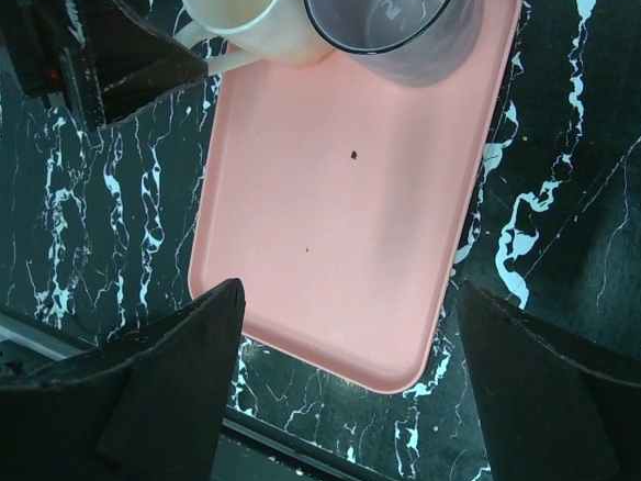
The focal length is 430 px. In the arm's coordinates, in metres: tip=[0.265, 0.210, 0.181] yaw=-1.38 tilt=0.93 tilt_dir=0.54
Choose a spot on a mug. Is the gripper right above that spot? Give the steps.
Mug: at (248, 6)
Where the gripper would land: (448, 257)
Offset right in the picture: about -0.134 m
Offset up in the picture: about 0.181 m
Picture right, in the arm's axes = (cos(yaw), sin(yaw)) = (cos(-1.38), sin(-1.38)) = (0.190, -0.982)
Picture up, in the arm's axes = (-sin(yaw), cos(yaw)) = (0.982, 0.190)
Move = offset right * picture right + offset up * picture up = -0.134 * (0.190, -0.982) + 0.181 * (0.982, 0.190) = (0.152, 0.166) m
Goal = tip + move = (0.265, 0.210) + (0.152, 0.166) = (0.417, 0.376) m
Distance to move = sqrt(0.152^2 + 0.166^2) = 0.225 m
Lined up (within 0.02 m)? 0.225 >= 0.02, so no
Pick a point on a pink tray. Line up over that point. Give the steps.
Pink tray: at (341, 170)
Where the gripper would land: (448, 257)
Offset right in the picture: about -0.081 m
Offset up in the picture: about 0.064 m
Picture right, in the arm's axes = (cos(yaw), sin(yaw)) = (cos(-1.38), sin(-1.38)) = (0.190, -0.982)
Picture up, in the arm's axes = (-sin(yaw), cos(yaw)) = (0.982, 0.190)
Move = offset right * picture right + offset up * picture up = -0.081 * (0.190, -0.982) + 0.064 * (0.982, 0.190) = (0.047, 0.092) m
Goal = tip + move = (0.265, 0.210) + (0.047, 0.092) = (0.312, 0.302) m
Distance to move = sqrt(0.047^2 + 0.092^2) = 0.103 m
Lined up before the move (within 0.02 m)? 0.103 >= 0.02, so no
